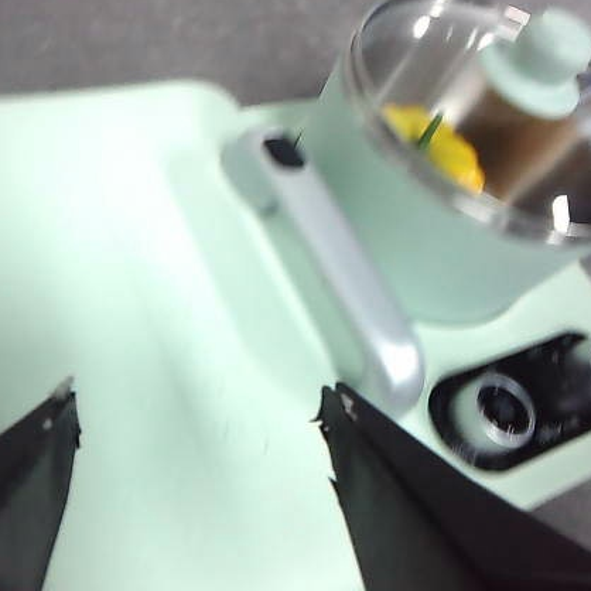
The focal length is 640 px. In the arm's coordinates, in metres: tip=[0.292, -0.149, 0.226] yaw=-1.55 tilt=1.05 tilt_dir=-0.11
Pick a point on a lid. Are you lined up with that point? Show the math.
Lid: at (504, 109)
Going straight down, the gripper lands at: (131, 531)
Gap right in the picture ≈ 0.153 m
Gap up in the picture ≈ 0.177 m
Picture right, in the arm's axes = (cos(yaw), sin(yaw)) = (cos(-1.55), sin(-1.55)) = (0.021, -1.000)
Picture up, in the arm's axes = (-sin(yaw), cos(yaw)) = (1.000, 0.021)
Move = gap right × picture right + gap up × picture up = 0.153 × (0.021, -1.000) + 0.177 × (1.000, 0.021) = (0.180, -0.149) m
Target = tip + move = (0.292, -0.149) + (0.180, -0.149) = (0.472, -0.298) m
Length of the move = √(0.180² + (-0.149)²) = 0.234 m
Lined up (within 0.02 m)? 0.234 ≥ 0.02, so no
